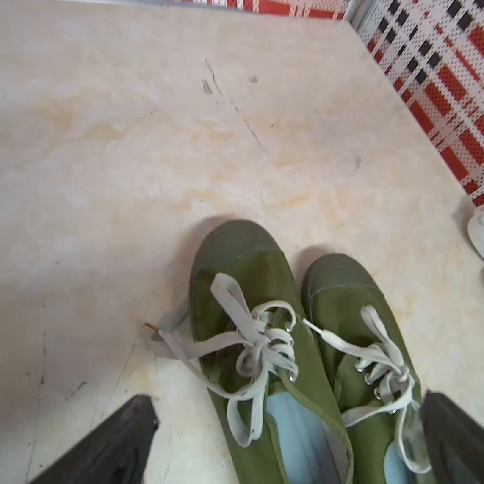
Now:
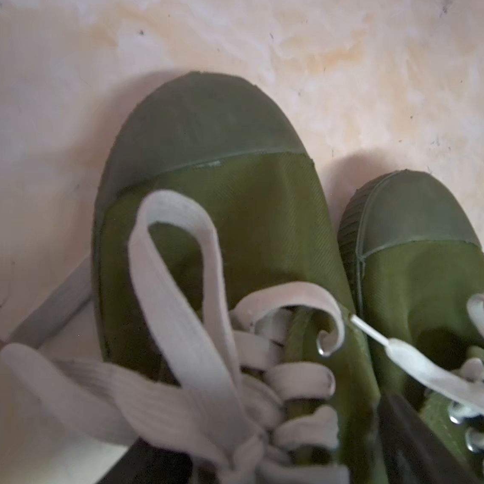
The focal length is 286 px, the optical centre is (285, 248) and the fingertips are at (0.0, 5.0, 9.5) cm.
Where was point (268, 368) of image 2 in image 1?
[265, 331]
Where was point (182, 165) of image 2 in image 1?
[225, 258]
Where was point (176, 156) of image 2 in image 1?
[223, 255]
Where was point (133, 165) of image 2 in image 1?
[205, 260]
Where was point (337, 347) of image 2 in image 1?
[294, 327]
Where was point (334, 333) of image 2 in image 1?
[291, 320]
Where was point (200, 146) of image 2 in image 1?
[232, 250]
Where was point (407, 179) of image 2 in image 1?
[332, 257]
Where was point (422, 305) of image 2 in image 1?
[346, 322]
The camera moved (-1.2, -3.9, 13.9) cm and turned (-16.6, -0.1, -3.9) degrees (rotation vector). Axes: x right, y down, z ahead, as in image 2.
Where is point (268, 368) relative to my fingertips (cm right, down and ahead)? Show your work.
Match in image 1: (265, 331)
Lens distortion: small
With the camera's turn undone = (265, 331) rotated by (16.6, 0.1, 3.9) degrees = (264, 245)
Parallax in y = 245 - 368 = -123 px
Pixels from centre = 245 - 248 = -3 px
Depth = (focal length * move down - pixels from centre * move ahead) / parallax = (286 * (-3.9) - (-3) * 13.9) / (-123) = (-1115.4 - (-41.7)) / (-123) = -1073.7 / (-123) = 8.7 cm
Right of the camera ~ -0.5 cm
Down from the camera ~ 3.5 cm
Offset = (right, down, depth) - fingertips = (-0.5, 3.5, 8.7) - (0.0, 5.0, 9.5) = (-0.5, -1.5, -0.8) cm
Would closing now pinch that exact spot? maybe
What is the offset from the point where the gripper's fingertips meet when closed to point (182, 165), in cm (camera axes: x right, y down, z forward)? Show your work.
Match in image 1: (225, 258)
Lens distortion: small
With the camera's turn undone = (225, 258) rotated by (16.6, 0.1, 3.9) degrees = (226, 169)
Parallax in x = 226 - 182 = 44 px
Pixels from centre = 226 - 285 = -59 px
Depth = (focal length * move right - pixels from centre * move ahead) / parallax = (286 * (-1.2) - (-59) * 13.9) / 44 = (-343.2 - (-820.1)) / 44 = 476.9 / 44 = 10.8 cm
Right of the camera ~ -3.9 cm
Down from the camera ~ -2.9 cm
Offset = (right, down, depth) - fingertips = (-3.9, -2.9, 10.8) - (0.0, 5.0, 9.5) = (-3.9, -7.9, 1.3) cm
Would closing now pinch that exact spot? no
